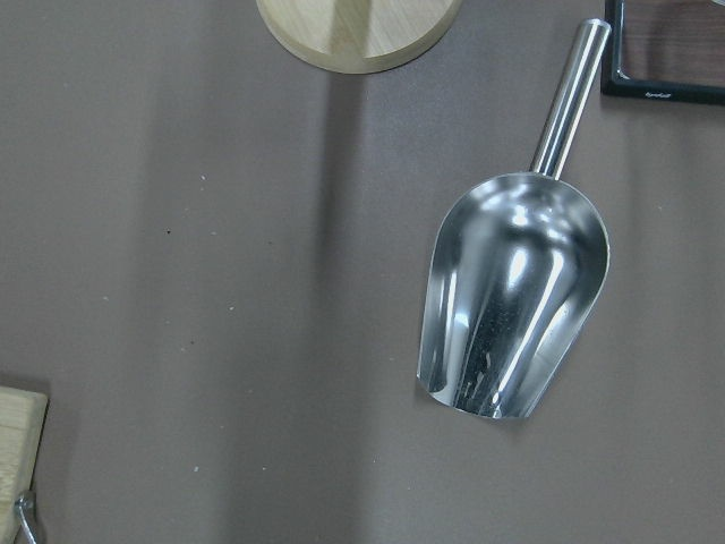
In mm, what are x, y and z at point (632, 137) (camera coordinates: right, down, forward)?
(180, -89, 350)

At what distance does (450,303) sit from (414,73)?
0.538 feet

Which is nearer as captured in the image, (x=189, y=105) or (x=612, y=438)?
(x=612, y=438)

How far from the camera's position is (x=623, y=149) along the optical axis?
1.146ft

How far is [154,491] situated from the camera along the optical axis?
13.22 inches

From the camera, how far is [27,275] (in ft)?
1.18

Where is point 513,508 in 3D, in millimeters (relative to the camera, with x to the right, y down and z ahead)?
(93, 147, 324)

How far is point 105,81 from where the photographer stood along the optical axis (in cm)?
37.4

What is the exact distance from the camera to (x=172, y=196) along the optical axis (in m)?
0.36

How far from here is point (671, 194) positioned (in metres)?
0.34

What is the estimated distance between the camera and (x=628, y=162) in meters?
0.35

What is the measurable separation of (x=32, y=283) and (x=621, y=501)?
1.341ft

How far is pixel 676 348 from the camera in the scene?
0.33 m

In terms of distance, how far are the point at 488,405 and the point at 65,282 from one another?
11.47 inches

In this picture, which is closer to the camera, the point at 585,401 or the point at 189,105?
the point at 585,401

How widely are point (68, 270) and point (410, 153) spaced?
24.7 cm

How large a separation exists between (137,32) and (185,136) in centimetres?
8.9

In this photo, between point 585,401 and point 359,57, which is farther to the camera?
point 359,57

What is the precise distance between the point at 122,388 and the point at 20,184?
6.40 inches

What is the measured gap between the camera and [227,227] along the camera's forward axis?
0.36 m

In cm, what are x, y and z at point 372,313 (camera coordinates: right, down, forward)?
(0.5, 2.8, 34.4)
